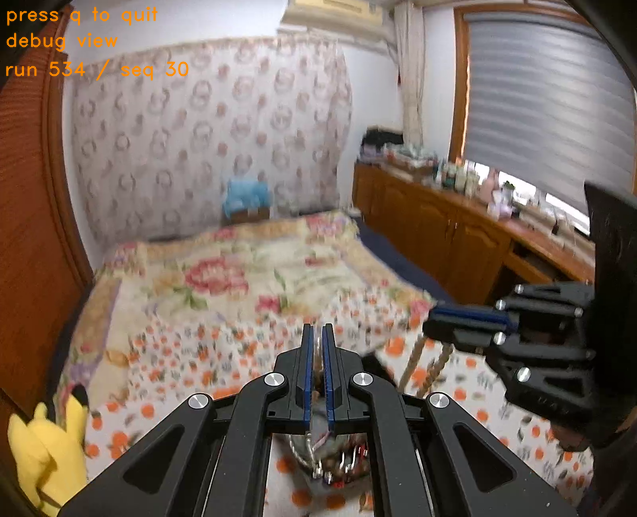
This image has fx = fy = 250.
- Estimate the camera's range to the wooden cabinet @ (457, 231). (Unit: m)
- 1.28 m
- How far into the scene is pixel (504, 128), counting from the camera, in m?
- 1.11 m
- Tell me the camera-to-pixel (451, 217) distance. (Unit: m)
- 1.31 m
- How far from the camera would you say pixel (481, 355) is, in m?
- 0.11 m
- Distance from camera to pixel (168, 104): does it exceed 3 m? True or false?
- false
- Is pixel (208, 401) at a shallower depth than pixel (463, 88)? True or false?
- true
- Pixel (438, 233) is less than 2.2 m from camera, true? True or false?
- true
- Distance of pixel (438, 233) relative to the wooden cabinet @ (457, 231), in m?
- 0.16 m
